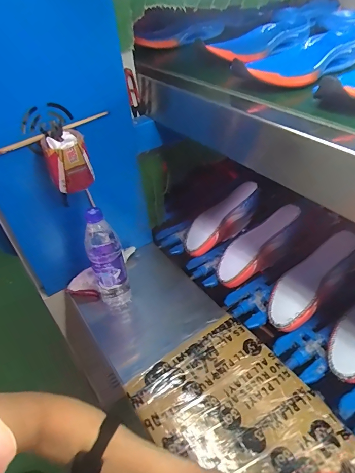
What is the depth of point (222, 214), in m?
0.82
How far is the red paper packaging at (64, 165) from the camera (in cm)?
55.2
